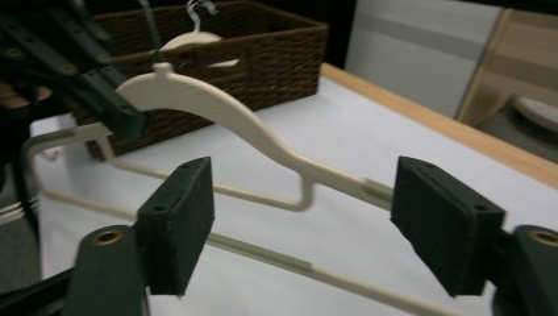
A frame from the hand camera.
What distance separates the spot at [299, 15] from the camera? I'd say 1.288m.
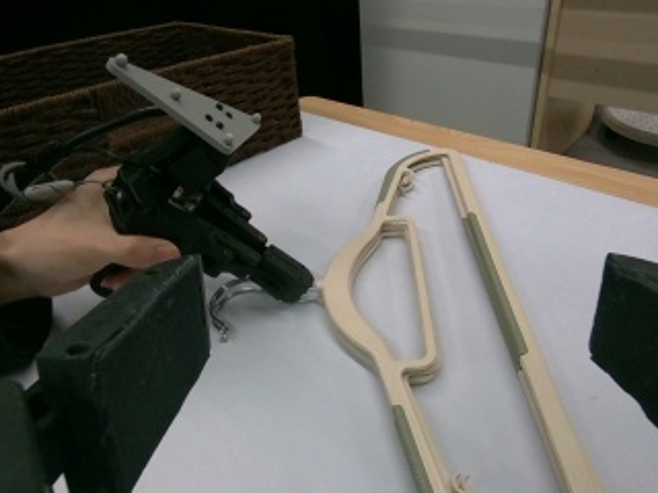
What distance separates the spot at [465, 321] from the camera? I'd say 0.291m.
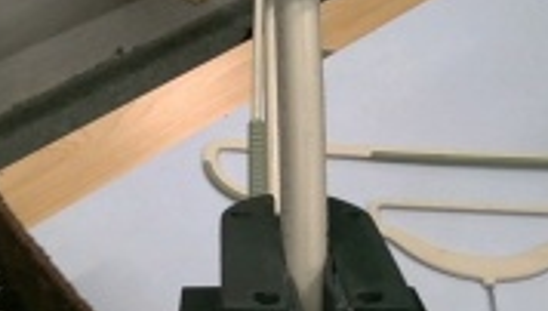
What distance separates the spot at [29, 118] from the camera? I'd say 1.561m.
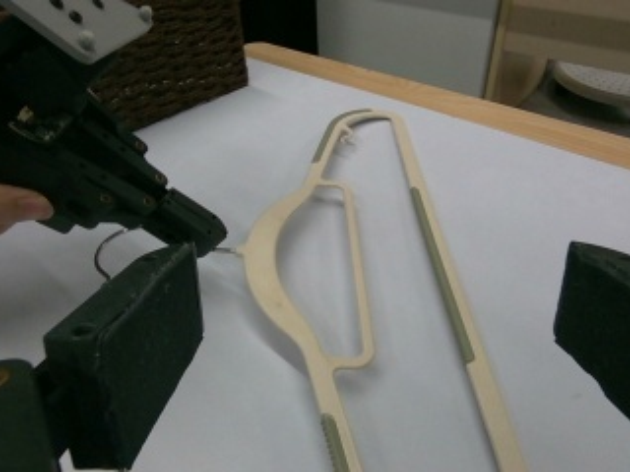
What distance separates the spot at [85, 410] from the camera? I'd say 0.063m.
